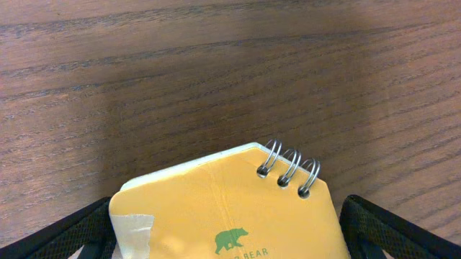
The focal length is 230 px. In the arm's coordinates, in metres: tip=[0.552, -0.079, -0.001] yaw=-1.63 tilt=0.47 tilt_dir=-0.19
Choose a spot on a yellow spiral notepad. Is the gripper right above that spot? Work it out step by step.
Yellow spiral notepad: at (200, 209)
Spot straight below the gripper: (227, 214)
Gap right in the image ≈ -0.010 m
Gap up in the image ≈ 0.006 m
Image right, in the arm's axes = (cos(yaw), sin(yaw)) = (cos(-1.63), sin(-1.63)) = (-0.059, -0.998)
Image up, in the arm's axes = (-sin(yaw), cos(yaw)) = (0.998, -0.059)
Move = gap right × image right + gap up × image up = -0.010 × (-0.059, -0.998) + 0.006 × (0.998, -0.059) = (0.007, 0.010) m
Goal = tip + move = (0.552, -0.079) + (0.007, 0.010) = (0.559, -0.069) m
Length of the move = √(0.007² + 0.010²) = 0.012 m
Lined up (within 0.02 m)? 0.012 < 0.02, so yes
